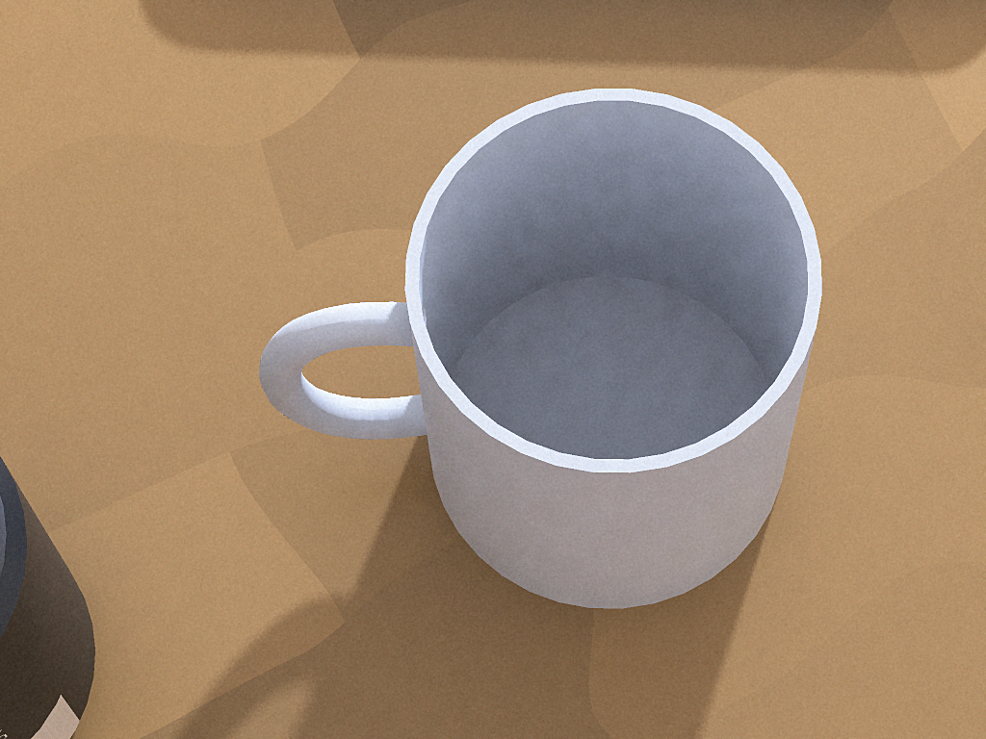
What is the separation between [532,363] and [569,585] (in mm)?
64

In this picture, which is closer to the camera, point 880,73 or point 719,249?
point 719,249

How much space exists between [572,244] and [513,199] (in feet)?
0.140

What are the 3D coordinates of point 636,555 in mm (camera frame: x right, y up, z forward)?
(33, -43, 638)

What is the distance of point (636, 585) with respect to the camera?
66.1 cm

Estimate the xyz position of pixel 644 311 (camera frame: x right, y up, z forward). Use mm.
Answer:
(39, 15, 702)

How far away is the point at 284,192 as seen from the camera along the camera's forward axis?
2.365 feet

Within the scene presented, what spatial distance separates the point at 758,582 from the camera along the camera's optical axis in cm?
68.0

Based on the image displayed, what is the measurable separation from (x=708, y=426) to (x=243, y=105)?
0.153m

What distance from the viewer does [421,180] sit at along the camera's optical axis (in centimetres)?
72.1

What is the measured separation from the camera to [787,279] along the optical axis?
0.629 m

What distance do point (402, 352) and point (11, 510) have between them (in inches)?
5.69

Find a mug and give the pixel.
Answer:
(591, 344)

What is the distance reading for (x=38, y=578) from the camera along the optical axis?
602mm

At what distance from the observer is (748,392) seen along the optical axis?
0.693 metres

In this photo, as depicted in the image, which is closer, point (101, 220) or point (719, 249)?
point (719, 249)

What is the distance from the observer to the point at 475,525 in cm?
66.1
